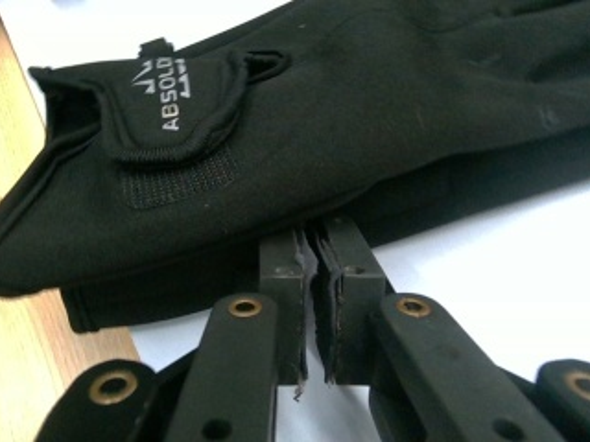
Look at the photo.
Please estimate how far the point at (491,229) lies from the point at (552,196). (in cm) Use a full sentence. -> The distance of the point at (491,229) from the point at (552,196) is about 2 centimeters.
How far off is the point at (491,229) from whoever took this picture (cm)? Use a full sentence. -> Measured from the camera, the point at (491,229) is 11 centimeters away.
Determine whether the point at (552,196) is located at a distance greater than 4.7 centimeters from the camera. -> Yes.
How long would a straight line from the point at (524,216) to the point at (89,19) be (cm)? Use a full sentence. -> The 3D distance between the point at (524,216) and the point at (89,19) comes to 21 centimeters.
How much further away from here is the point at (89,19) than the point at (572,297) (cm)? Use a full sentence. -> The extra depth of the point at (89,19) over the point at (572,297) is 8 centimeters.
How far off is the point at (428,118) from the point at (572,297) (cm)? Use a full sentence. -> A straight line from the point at (572,297) to the point at (428,118) would be 7 centimeters long.
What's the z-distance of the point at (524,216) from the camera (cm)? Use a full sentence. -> The range from the camera to the point at (524,216) is 11 centimeters.
